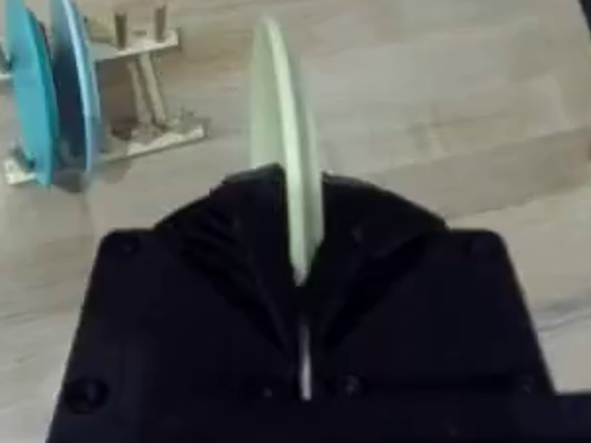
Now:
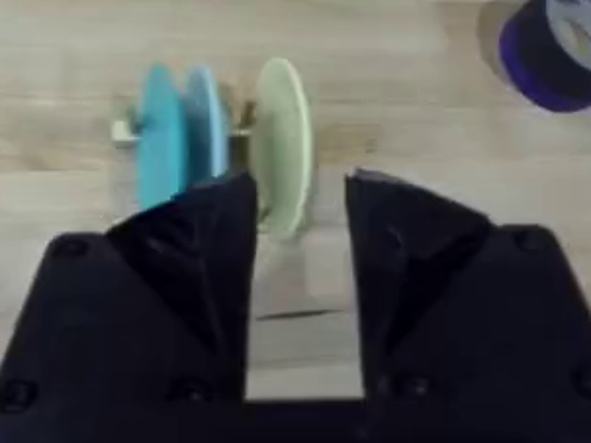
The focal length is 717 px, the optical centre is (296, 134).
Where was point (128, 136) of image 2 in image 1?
[0, 74]
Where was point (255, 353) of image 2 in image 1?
hidden
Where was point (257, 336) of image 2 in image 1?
hidden
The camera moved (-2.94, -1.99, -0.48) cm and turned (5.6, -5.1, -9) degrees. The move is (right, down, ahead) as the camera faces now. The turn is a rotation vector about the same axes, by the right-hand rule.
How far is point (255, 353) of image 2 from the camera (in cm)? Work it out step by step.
In image 1: hidden, so can't triangulate
Depth ≈ 47.5 cm
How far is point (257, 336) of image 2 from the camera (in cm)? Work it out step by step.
In image 1: hidden, so can't triangulate
Depth ≈ 47.9 cm
